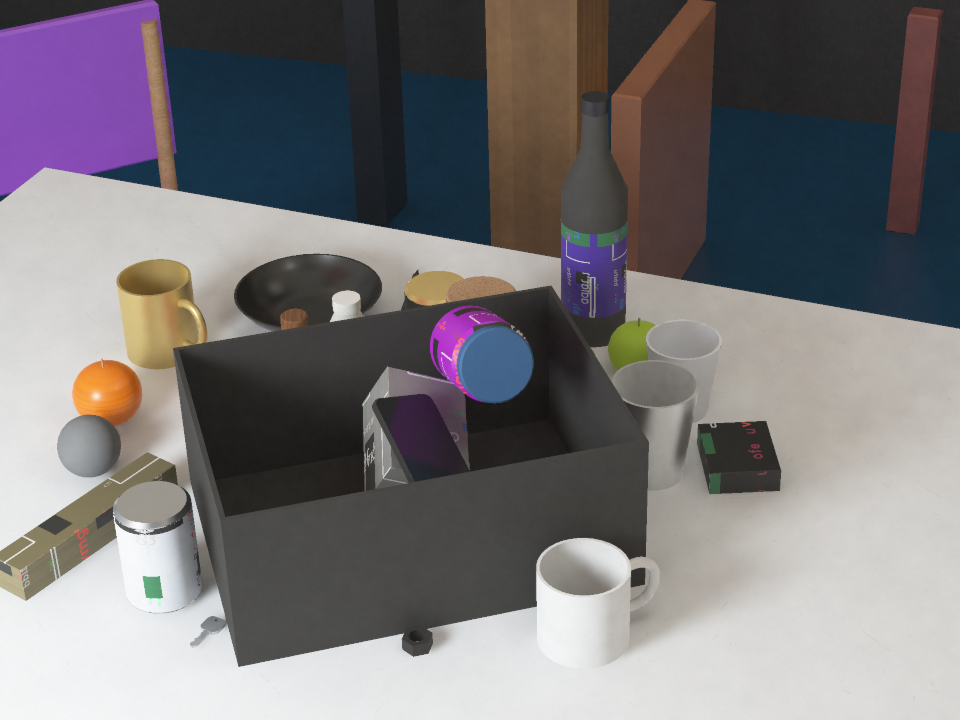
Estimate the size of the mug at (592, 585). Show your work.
Physical span ≈ 11.9 cm
Endpoints: (563, 664), (609, 543)
Span in pixels = √((609 − 563)² + (664 − 543)²) = 129 px
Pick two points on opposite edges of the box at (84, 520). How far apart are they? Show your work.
Physical span ≈ 5.2 cm
Endpoints: (72, 503), (101, 546)
Span in pixels = √((101 − 72)² + (546 − 503)²) = 52 px
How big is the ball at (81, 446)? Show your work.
Physical span ≈ 6.5 cm
Endpoints: (57, 446), (120, 446)
Span in pixels = 120 − 57 = 63 px
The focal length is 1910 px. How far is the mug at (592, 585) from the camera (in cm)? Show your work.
Distance = focal length × physical span / span in pixels = 1910 × 11.9 / 129 = 176.2 cm
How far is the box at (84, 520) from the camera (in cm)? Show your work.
Distance = focal length × physical span / span in pixels = 1910 × 5.2 / 52 = 191.0 cm
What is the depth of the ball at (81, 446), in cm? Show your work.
Distance = focal length × physical span / span in pixels = 1910 × 6.5 / 63 = 197.1 cm
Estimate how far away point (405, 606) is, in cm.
179.4
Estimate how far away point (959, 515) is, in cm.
194.3
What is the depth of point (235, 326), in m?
2.29
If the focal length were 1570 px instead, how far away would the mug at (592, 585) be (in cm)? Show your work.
Distance = focal length × physical span / span in pixels = 1570 × 11.9 / 129 = 144.8 cm
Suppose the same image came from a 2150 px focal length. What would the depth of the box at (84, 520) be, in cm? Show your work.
Distance = focal length × physical span / span in pixels = 2150 × 5.2 / 52 = 215.0 cm
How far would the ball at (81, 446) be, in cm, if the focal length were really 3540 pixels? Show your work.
Distance = focal length × physical span / span in pixels = 3540 × 6.5 / 63 = 365.2 cm
